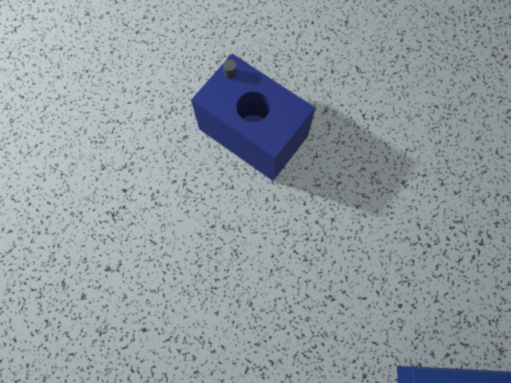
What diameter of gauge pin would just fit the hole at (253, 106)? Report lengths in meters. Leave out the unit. 0.024
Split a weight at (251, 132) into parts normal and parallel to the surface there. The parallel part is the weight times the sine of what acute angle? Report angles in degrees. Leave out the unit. 0
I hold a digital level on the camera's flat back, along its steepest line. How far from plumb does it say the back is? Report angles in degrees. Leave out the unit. 73
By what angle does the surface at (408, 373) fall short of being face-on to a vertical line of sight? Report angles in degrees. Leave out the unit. 90
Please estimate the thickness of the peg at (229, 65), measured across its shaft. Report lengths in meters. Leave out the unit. 0.009
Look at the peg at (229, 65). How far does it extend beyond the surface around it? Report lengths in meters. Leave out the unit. 0.011
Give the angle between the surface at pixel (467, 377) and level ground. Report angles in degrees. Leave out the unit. 1
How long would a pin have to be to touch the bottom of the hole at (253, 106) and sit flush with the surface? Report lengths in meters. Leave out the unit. 0.036
